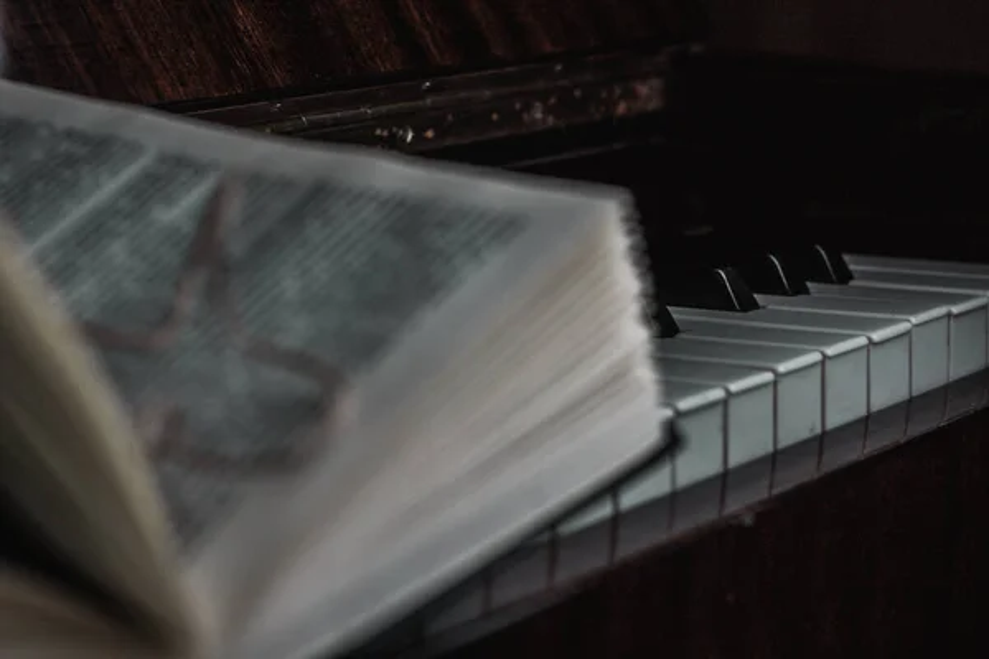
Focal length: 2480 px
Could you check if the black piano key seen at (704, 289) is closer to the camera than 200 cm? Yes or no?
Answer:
yes
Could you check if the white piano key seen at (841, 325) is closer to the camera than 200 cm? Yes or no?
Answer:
yes
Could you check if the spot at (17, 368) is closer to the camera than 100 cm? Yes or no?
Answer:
yes
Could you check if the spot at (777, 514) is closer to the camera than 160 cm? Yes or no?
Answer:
yes
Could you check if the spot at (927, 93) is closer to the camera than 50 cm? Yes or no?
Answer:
no
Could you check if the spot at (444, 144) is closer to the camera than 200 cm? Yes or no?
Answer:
yes
